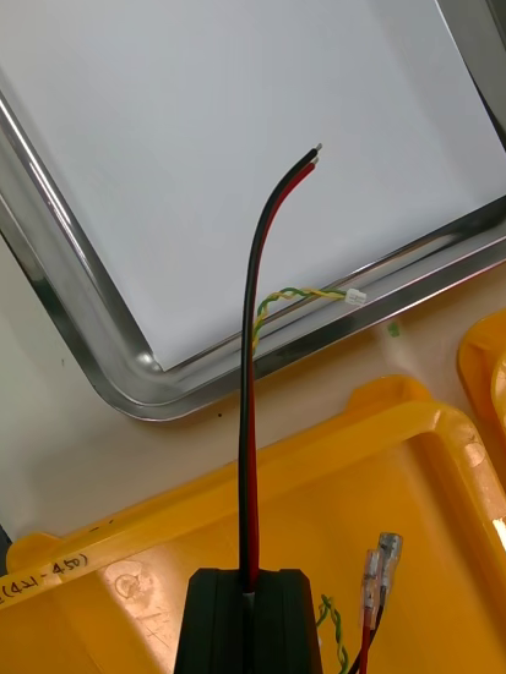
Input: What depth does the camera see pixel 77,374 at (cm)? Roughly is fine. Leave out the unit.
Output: 29
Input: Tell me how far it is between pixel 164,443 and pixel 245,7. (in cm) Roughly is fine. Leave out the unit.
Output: 24
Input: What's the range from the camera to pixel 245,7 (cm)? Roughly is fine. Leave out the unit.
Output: 24
